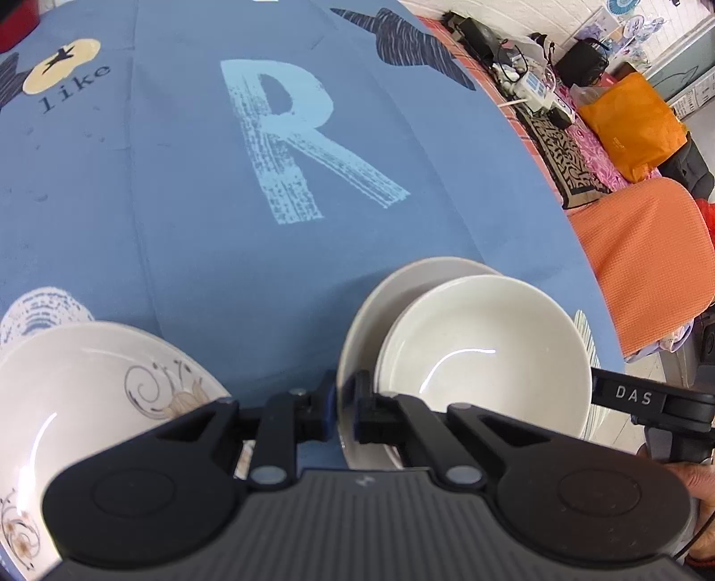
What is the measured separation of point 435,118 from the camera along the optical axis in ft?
1.062

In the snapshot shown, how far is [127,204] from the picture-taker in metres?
0.175

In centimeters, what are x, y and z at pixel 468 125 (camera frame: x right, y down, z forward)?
(11.8, -20.3, 34.5)

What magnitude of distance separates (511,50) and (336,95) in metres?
0.721

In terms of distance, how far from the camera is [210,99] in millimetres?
224

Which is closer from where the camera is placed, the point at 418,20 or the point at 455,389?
the point at 455,389

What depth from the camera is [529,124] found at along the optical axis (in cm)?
59.9

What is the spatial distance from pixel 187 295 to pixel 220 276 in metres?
0.023

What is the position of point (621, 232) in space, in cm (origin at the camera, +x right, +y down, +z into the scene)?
(60.3, -15.4, 61.8)

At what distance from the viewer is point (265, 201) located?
0.216 metres

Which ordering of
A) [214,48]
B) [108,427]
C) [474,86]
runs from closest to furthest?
[108,427] → [214,48] → [474,86]

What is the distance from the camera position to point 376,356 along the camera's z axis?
0.155 meters

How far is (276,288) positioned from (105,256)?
11.8 cm

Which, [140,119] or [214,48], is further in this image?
[214,48]

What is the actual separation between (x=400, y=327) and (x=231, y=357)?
101 millimetres

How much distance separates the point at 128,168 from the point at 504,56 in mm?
856

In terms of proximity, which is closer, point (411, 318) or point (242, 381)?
point (411, 318)

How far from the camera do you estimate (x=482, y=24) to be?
61.5 cm

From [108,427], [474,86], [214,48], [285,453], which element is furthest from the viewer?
[474,86]

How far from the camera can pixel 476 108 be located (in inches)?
14.55

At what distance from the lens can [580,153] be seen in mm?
696

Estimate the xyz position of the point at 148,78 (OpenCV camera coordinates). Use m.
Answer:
(-0.204, -0.201, 0.206)

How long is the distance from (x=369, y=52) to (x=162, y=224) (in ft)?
1.057
